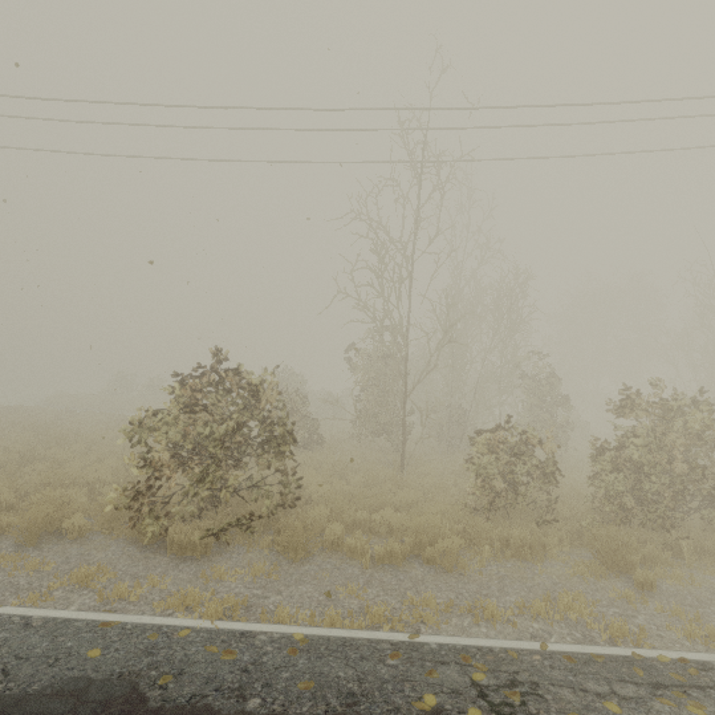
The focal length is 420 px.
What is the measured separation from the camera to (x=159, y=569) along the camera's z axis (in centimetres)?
641

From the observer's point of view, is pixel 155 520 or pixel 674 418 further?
pixel 674 418

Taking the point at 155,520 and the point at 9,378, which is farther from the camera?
the point at 9,378

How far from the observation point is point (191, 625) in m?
4.74

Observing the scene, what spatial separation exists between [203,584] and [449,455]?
1210 cm

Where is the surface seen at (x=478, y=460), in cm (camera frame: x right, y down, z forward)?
(269, 231, 913)

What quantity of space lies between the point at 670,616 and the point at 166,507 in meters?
8.50

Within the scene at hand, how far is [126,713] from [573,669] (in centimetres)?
411

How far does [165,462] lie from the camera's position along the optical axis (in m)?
7.31

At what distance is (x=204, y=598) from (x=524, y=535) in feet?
17.7

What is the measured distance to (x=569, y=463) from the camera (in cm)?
1600

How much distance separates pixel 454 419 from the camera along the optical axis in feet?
59.4

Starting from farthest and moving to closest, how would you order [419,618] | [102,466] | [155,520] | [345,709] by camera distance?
[102,466] > [155,520] > [419,618] > [345,709]

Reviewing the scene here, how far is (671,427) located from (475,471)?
4.57 metres

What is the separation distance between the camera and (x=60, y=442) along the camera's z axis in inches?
584

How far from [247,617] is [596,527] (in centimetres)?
576

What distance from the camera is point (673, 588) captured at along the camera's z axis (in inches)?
250

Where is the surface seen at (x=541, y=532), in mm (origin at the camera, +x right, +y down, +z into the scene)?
(3827, 3643, 8420)

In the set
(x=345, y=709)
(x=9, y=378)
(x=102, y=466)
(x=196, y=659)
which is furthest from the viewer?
(x=9, y=378)

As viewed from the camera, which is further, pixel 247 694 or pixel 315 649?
pixel 315 649

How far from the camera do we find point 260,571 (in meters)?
6.29
